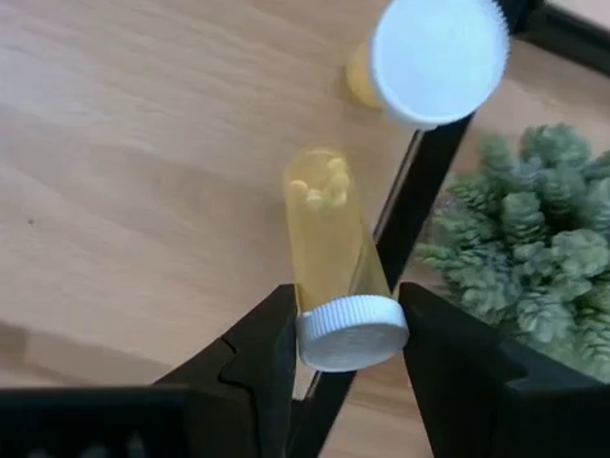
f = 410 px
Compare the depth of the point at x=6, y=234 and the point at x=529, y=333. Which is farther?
The point at x=529, y=333.
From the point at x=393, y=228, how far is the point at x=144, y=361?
0.115 m.
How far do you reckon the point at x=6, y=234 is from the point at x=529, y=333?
0.213 m.
